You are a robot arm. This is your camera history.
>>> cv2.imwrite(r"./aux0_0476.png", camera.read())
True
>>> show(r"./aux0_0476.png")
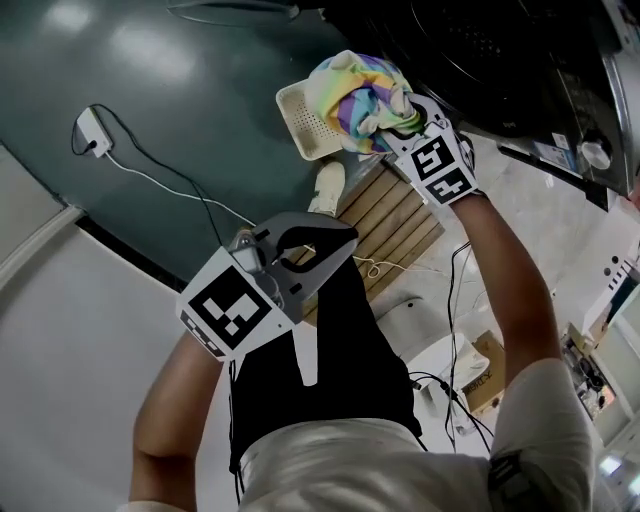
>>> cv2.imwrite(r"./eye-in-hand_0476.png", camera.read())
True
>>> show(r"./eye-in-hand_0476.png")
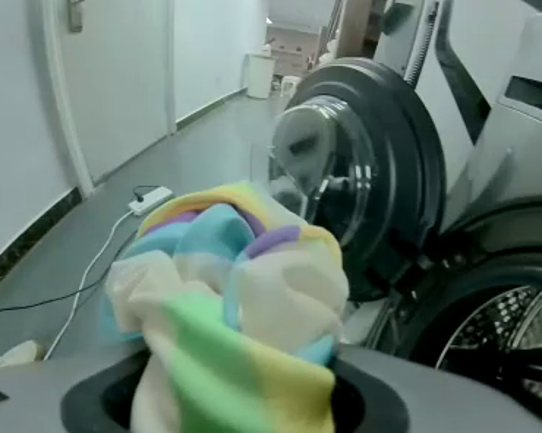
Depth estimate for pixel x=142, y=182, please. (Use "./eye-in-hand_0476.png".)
roughly 114.0 cm
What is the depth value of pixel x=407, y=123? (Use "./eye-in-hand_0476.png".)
roughly 26.3 cm
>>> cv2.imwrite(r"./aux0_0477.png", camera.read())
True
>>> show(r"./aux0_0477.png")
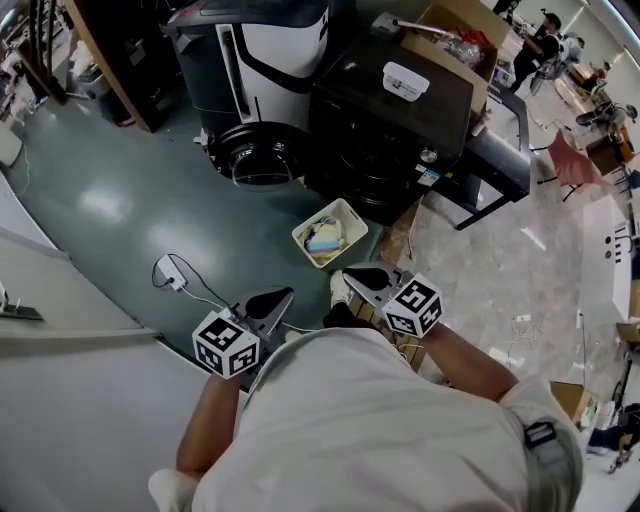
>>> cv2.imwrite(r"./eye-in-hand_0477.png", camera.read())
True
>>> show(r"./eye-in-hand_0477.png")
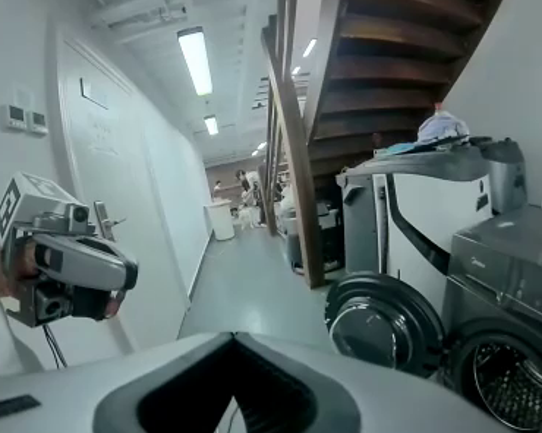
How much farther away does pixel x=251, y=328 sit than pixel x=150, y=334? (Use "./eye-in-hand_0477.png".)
roughly 46.8 cm
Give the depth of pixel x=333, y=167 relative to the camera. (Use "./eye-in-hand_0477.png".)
roughly 210.6 cm
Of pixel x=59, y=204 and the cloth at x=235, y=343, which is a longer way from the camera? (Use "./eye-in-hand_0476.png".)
pixel x=59, y=204
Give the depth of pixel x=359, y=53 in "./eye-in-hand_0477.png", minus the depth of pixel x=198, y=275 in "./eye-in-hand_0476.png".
113.6 cm
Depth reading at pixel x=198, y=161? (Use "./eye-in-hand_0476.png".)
roughly 144.5 cm
